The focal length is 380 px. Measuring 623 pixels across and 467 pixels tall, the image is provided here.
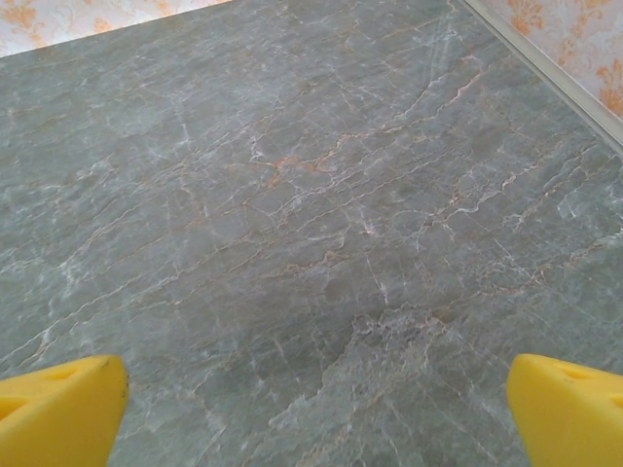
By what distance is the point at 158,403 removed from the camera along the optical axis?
7.27 inches

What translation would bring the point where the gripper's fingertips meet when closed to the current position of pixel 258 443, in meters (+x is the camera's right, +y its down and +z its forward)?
(-0.026, 0.061, 0.077)

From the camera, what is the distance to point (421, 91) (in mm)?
293

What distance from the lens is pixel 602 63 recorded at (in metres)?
0.324

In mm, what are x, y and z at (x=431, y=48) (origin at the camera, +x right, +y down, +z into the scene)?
(100, -156, 324)

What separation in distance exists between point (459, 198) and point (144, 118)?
254 mm

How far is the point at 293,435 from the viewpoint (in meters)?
0.171

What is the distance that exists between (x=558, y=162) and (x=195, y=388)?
252 mm

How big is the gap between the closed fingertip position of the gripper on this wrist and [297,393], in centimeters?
9.7

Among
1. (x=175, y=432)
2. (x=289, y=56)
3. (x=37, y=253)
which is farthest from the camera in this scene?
(x=289, y=56)

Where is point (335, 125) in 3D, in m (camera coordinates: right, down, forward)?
(0.015, -0.077, 0.282)

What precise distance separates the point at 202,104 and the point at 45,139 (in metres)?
0.133

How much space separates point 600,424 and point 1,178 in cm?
37.6

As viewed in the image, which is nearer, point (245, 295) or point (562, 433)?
point (562, 433)

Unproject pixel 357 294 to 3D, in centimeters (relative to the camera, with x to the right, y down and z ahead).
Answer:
(2.3, 3.4, 20.5)

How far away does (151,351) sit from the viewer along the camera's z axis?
0.656 ft

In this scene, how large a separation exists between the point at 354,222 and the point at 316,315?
2.49 inches

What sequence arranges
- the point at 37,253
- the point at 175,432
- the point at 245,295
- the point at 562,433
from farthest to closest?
the point at 37,253
the point at 245,295
the point at 175,432
the point at 562,433

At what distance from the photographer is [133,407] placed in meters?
0.185

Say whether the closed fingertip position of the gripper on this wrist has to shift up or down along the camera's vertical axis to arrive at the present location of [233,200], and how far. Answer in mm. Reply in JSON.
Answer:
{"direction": "up", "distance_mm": 55}

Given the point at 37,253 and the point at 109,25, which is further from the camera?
the point at 109,25

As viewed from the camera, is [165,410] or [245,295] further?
[245,295]

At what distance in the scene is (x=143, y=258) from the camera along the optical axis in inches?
9.22

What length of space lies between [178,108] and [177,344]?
202 mm

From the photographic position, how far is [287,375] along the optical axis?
0.610ft

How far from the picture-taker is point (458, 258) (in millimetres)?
211

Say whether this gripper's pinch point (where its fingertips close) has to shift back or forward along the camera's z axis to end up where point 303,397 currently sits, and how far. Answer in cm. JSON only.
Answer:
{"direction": "forward", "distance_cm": 8.6}
